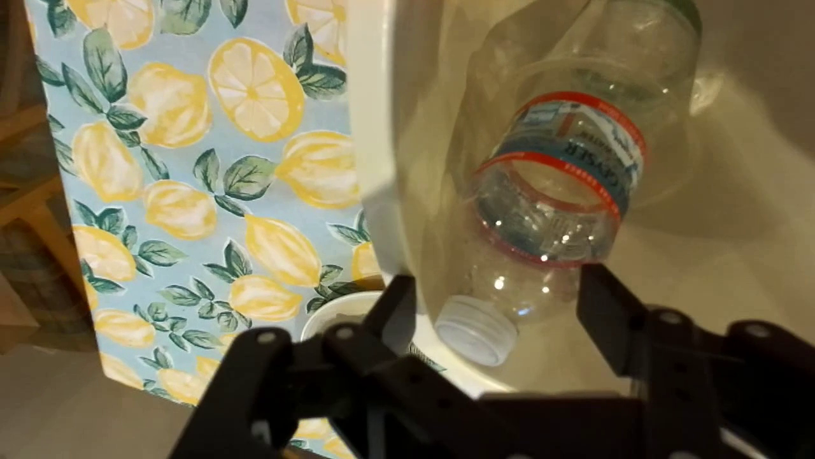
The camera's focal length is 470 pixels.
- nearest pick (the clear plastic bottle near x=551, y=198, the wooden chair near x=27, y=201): clear plastic bottle
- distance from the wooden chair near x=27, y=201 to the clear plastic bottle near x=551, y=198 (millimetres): 1300
